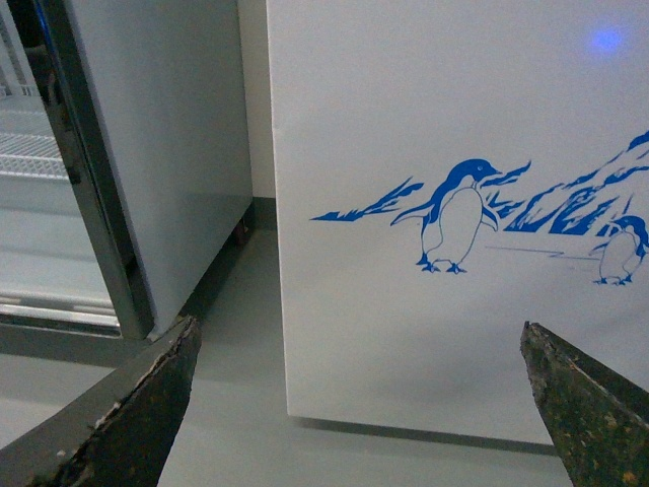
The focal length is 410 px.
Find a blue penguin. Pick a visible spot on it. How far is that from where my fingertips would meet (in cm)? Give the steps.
Where the fingertips would meet: pixel (359, 334), depth ≈ 10.2 cm
Blue penguin: pixel (625, 251), depth ≈ 36.1 cm
Forward = object depth - fingertip depth = 36.1 - 10.2 = 25.9 cm
Right of the fingertips ≈ 26.2 cm
Down from the fingertips ≈ -2.0 cm
Total distance = √(forward² + right² + down²) = √(25.9² + 26.2² + (-2.0)²) = 36.9 cm
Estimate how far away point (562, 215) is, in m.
0.351
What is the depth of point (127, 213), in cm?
51.7
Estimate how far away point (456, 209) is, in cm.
36.1
